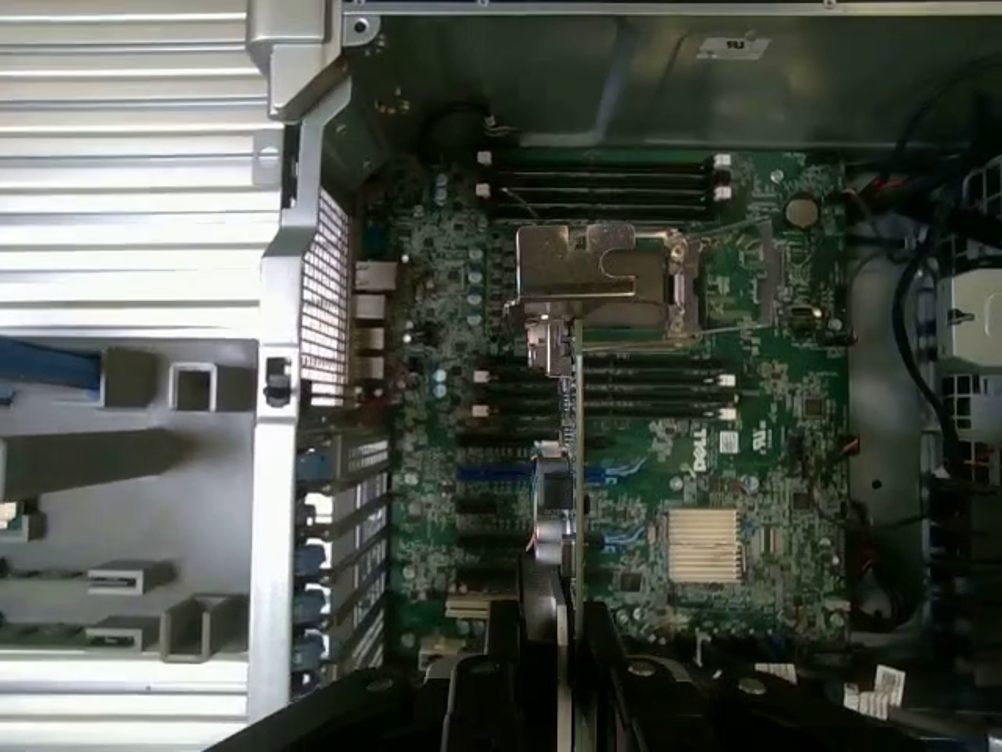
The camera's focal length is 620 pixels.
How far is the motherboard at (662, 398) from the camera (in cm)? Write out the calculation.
Real size ≈ 28.6 cm
Endpoints: (388, 410), (846, 391)
Size in the image = √((846 - 388)² + (410 - 391)²) = 458 px
Distance = focal length × real size / size in the image = 620 × 28.6 / 458 = 38.7 cm
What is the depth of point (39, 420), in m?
0.408
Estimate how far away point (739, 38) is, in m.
0.277
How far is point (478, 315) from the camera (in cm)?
38.3
